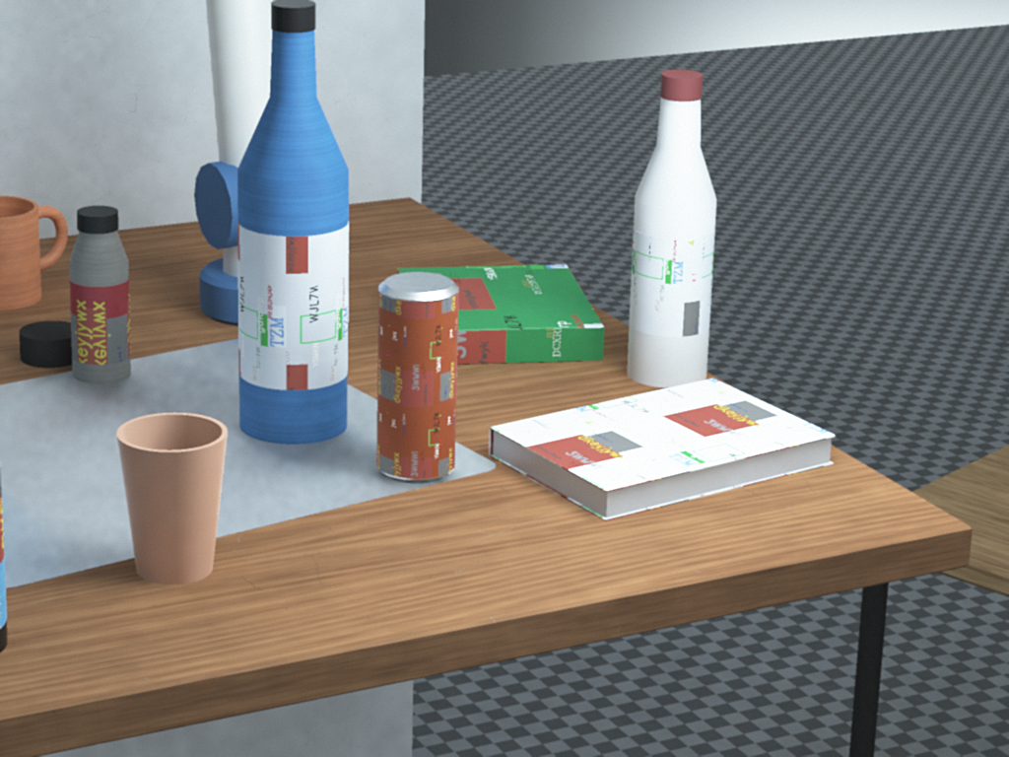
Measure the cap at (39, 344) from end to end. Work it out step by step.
Physical size ≈ 3.8 cm
Opposite edges: (20, 344), (71, 344)
Size in the image = 71 − 20 = 51 px
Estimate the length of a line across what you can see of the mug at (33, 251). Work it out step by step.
Physical size ≈ 8.2 cm
Opposite edges: (33, 201), (33, 303)
Size in the image = 303 − 201 = 102 px
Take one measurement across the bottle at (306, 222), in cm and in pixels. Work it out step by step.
Physical size ≈ 7.5 cm
Opposite edges: (237, 222), (348, 222)
Size in the image = 348 − 237 = 111 px
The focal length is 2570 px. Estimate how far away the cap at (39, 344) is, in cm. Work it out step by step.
Distance from the camera = focal length × physical size ÷ size in the image = 2570 × 3.8 ÷ 51 = 191.5 cm
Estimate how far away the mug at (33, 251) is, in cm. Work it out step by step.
Distance from the camera = focal length × physical size ÷ size in the image = 2570 × 8.2 ÷ 102 = 206.6 cm
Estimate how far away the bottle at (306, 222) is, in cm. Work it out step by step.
Distance from the camera = focal length × physical size ÷ size in the image = 2570 × 7.5 ÷ 111 = 173.6 cm
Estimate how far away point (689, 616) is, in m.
1.59
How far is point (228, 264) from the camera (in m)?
2.03
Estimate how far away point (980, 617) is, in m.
3.68
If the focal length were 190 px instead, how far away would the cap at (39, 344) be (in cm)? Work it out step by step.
Distance from the camera = focal length × physical size ÷ size in the image = 190 × 3.8 ÷ 51 = 14.2 cm
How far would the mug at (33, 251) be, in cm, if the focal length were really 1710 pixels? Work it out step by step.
Distance from the camera = focal length × physical size ÷ size in the image = 1710 × 8.2 ÷ 102 = 137.5 cm
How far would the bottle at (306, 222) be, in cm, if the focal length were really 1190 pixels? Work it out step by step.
Distance from the camera = focal length × physical size ÷ size in the image = 1190 × 7.5 ÷ 111 = 80.4 cm
